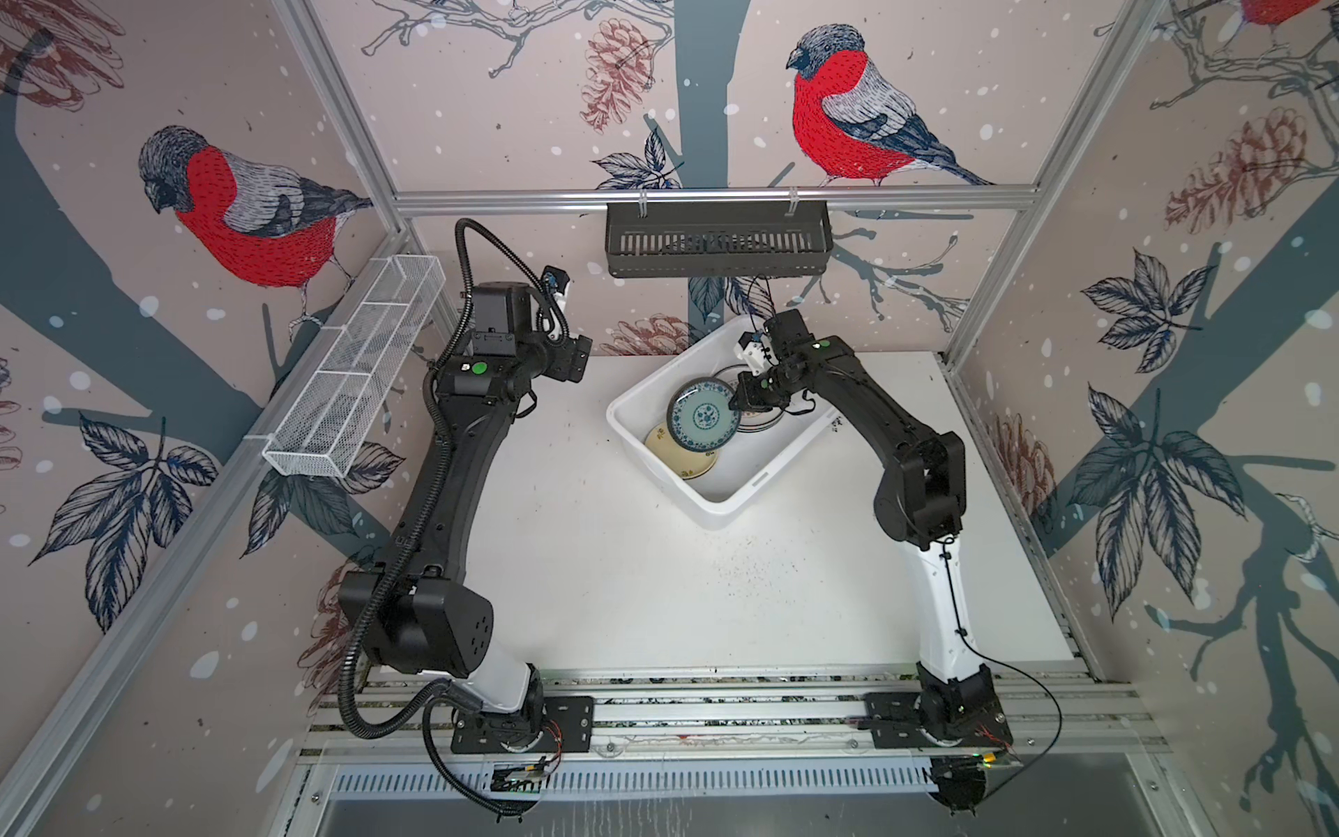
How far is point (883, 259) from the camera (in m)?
1.081
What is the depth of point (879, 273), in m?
1.105
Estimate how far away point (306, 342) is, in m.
0.759
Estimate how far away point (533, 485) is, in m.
1.018
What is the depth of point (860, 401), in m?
0.677
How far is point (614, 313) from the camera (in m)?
1.179
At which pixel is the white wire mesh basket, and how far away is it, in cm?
(330, 422), 72.5 cm
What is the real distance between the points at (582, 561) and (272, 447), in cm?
49.0
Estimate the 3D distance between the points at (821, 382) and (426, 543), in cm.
52.6
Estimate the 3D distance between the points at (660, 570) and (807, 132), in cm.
81.7
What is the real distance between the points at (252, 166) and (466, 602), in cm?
66.3
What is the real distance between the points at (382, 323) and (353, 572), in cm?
58.1
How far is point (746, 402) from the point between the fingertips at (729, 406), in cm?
11.4
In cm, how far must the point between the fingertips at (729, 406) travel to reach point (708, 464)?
12.8
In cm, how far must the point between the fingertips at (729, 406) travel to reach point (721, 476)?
14.3
